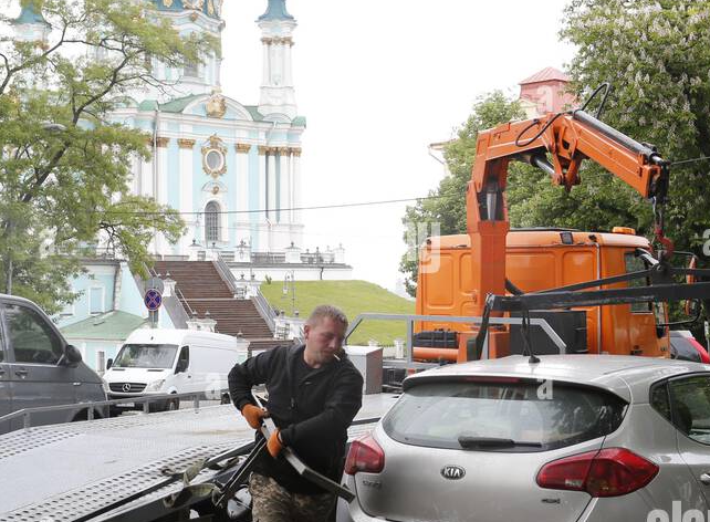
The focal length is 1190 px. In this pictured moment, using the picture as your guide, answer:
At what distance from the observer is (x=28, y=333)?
1180 centimetres

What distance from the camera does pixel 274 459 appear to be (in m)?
5.85

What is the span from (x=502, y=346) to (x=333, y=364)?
7.84 meters

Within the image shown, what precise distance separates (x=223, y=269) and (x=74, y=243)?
44.0 m

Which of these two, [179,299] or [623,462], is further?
[179,299]

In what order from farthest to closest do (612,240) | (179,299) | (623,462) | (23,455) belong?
(179,299) → (612,240) → (23,455) → (623,462)

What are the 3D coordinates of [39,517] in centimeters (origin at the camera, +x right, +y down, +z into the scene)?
(-169, 137, 638)

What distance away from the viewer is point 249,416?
5954mm

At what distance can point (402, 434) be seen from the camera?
618cm

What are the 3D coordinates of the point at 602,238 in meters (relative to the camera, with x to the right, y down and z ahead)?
(3.04, -0.28, 14.65)

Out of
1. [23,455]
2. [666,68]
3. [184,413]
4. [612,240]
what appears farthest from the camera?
[666,68]

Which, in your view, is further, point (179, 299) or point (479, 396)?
point (179, 299)

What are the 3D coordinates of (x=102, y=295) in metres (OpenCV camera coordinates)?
(-15.51, 2.16, 73.63)

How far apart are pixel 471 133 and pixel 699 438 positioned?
50322 millimetres

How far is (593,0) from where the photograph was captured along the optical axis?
31631mm

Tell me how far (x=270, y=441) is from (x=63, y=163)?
78.5 ft

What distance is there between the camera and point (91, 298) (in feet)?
242

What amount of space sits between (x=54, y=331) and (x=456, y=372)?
688 centimetres

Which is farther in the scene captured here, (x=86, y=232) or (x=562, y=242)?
(x=86, y=232)

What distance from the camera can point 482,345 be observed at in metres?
8.18

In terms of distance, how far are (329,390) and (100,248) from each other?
1207 inches

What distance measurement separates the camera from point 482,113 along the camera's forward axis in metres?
54.2

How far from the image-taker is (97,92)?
29.9 metres
